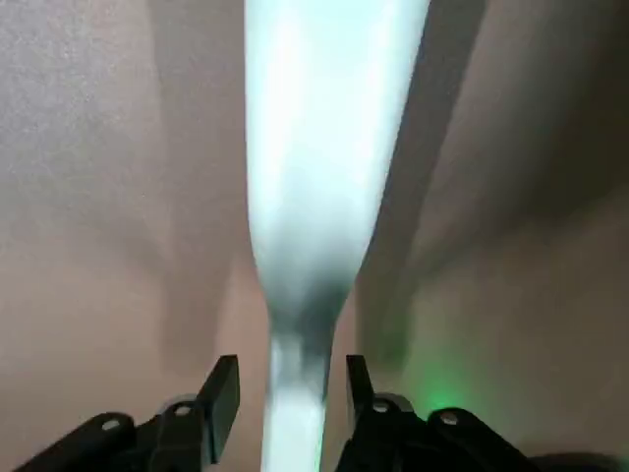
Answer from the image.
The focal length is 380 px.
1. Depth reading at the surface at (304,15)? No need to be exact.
around 8 cm
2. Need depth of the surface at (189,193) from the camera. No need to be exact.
around 16 cm
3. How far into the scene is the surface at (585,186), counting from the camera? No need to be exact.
around 17 cm
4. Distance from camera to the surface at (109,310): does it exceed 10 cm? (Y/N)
Y
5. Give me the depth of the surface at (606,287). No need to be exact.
around 20 cm
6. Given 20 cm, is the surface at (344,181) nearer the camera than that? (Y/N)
Y
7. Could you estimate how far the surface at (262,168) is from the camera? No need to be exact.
around 10 cm
